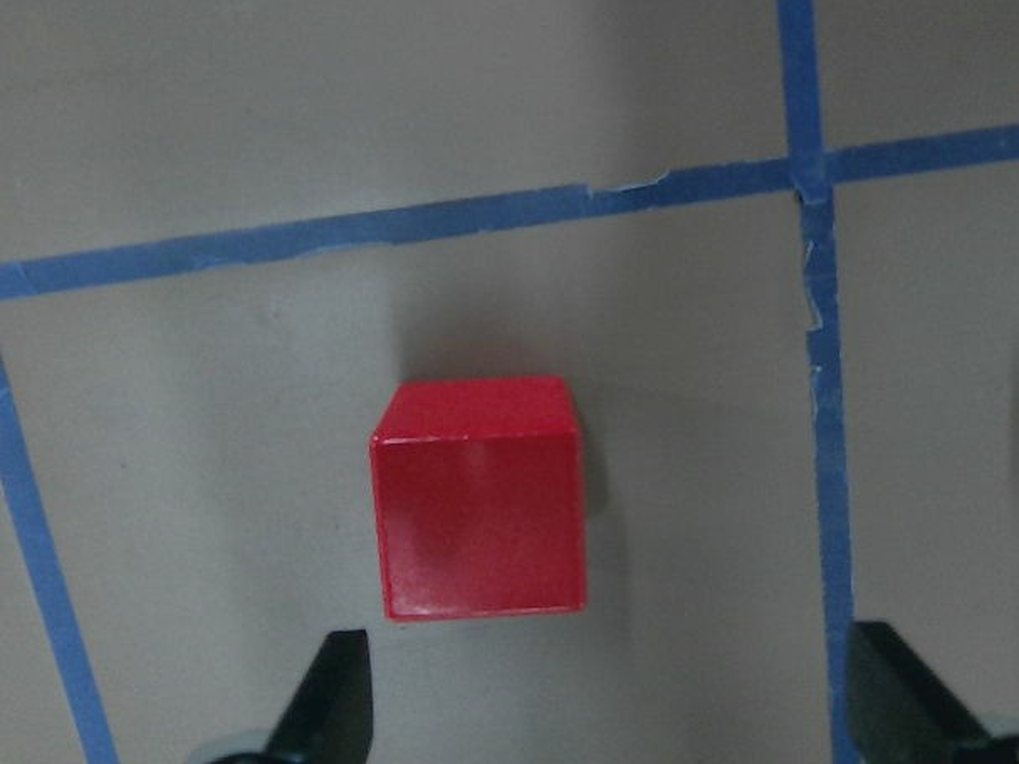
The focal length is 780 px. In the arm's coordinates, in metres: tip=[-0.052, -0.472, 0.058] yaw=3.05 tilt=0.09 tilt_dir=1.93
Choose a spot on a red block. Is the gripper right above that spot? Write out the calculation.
Red block: at (475, 457)
Where the gripper would land: (589, 578)
Error right in the image ≈ -0.026 m
Error up in the image ≈ 0.031 m
Image right, in the arm's axes = (cos(yaw), sin(yaw)) = (cos(3.05), sin(3.05)) = (-0.996, 0.091)
Image up, in the arm's axes = (-sin(yaw), cos(yaw)) = (-0.091, -0.996)
Move = error right × image right + error up × image up = -0.026 × (-0.996, 0.091) + 0.031 × (-0.091, -0.996) = (0.023, -0.033) m
Goal = tip + move = (-0.052, -0.472) + (0.023, -0.033) = (-0.029, -0.505) m
Length of the move = √(0.023² + (-0.033)²) = 0.040 m
Lined up (within 0.02 m)? 0.040 ≥ 0.02, so no
